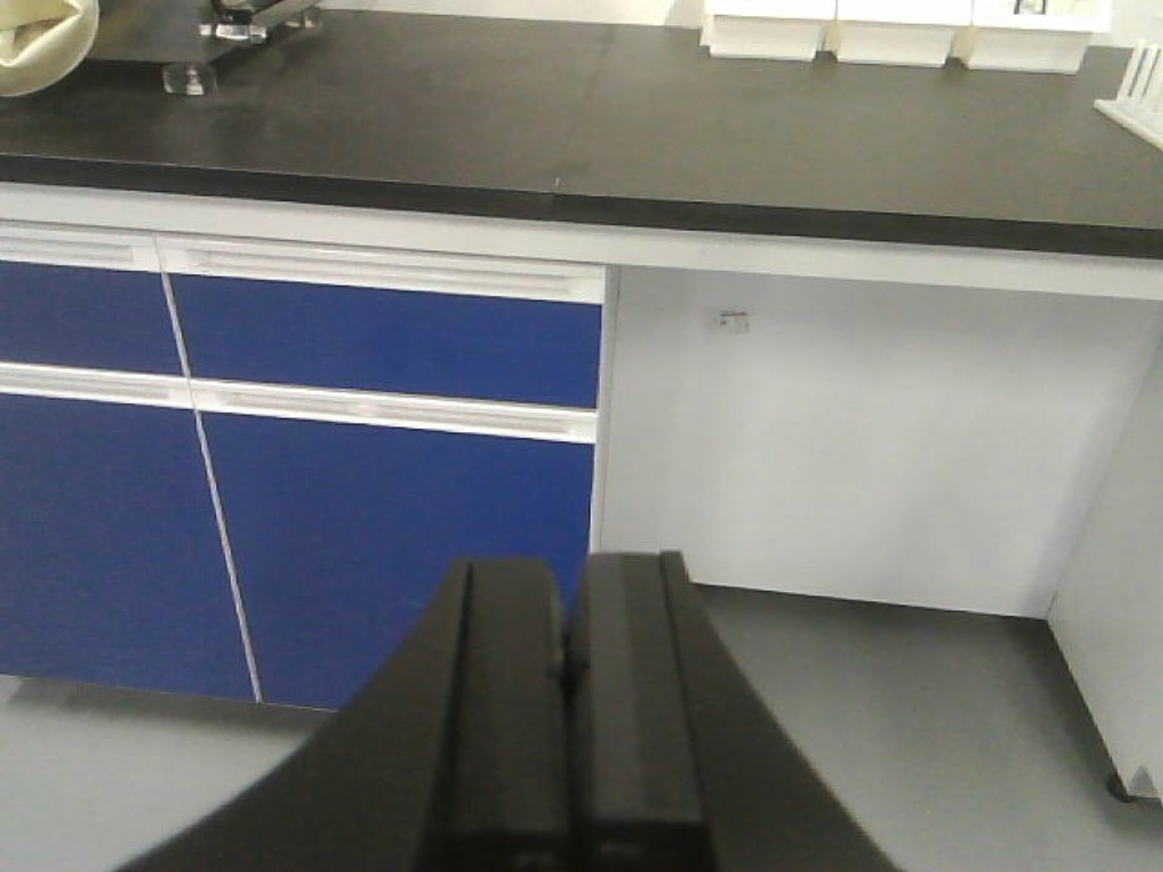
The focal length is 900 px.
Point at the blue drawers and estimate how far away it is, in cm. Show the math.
Pixel: (382, 347)
Endpoints: (182, 326), (599, 357)
Size in pixels = sqrt((599 - 182)**2 + (357 - 326)**2) = 418 px
Real size ~ 38.3 cm
Distance = focal length * real size / size in pixels = 900 * 38.3 / 418 = 82.5 cm
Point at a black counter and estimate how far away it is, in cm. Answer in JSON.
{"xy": [546, 128], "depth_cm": 85.1}
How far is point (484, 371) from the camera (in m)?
0.82
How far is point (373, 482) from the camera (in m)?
0.90
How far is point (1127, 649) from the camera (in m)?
1.05
